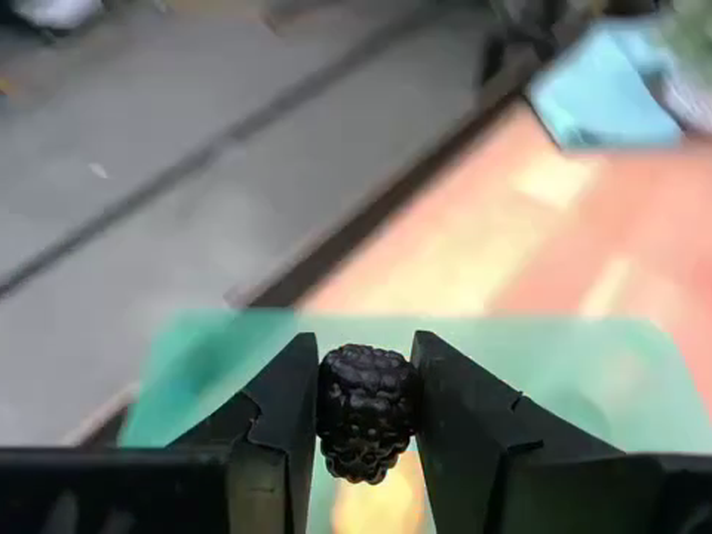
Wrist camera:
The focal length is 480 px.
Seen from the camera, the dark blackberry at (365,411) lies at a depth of 3.4 inches.
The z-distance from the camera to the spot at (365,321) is 12.2 inches.
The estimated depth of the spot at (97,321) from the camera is 51.5 inches.
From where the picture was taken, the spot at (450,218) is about 15.0 inches away.
